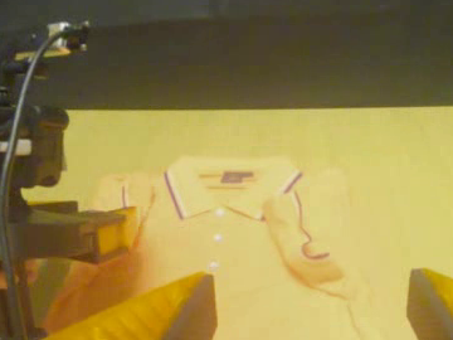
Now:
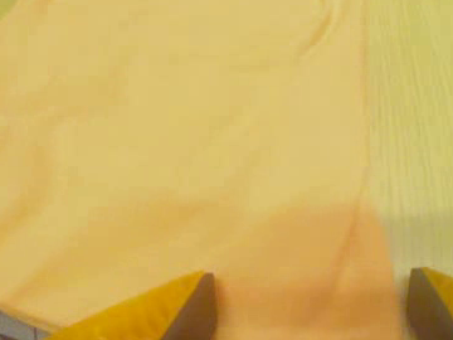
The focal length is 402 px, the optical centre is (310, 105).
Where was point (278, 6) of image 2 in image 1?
out of view
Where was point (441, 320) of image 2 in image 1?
on the gripper
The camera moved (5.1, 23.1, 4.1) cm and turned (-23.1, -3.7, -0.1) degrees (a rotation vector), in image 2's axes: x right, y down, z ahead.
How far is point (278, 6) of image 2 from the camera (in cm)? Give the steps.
Match in image 1: out of view, so can't triangulate
Depth by eye ≈ 27.2 cm
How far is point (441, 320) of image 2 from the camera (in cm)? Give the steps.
Match in image 1: it moves with the camera, so can't triangulate
Depth by eye ≈ 10.3 cm
